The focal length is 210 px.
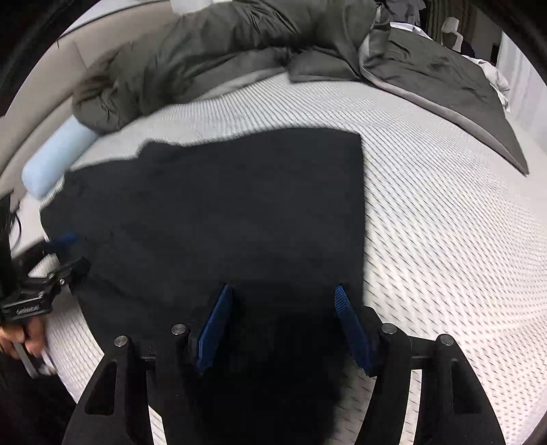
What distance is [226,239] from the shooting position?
0.537ft

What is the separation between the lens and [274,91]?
41.4 cm

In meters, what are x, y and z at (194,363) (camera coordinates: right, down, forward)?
(-0.031, 0.048, 0.062)

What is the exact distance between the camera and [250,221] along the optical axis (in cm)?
16.9

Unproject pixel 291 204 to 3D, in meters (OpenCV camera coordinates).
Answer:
(0.010, -0.023, 0.173)

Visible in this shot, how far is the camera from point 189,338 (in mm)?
73

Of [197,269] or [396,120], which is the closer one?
[197,269]

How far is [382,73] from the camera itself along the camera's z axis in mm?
389

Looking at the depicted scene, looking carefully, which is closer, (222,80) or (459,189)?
(459,189)

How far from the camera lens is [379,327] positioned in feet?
0.254

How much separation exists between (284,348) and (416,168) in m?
0.250

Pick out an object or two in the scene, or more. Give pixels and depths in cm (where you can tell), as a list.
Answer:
- pants [239,212]: 17.2 cm
- crumpled grey duvet [239,41]
- pale blue bolster [54,157]

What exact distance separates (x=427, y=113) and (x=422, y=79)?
14.0 cm

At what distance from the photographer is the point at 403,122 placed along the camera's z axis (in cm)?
29.4

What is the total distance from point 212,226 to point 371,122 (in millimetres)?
300

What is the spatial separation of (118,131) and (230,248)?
664 millimetres

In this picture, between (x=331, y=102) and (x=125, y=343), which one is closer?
(x=125, y=343)

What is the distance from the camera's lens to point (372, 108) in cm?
32.7
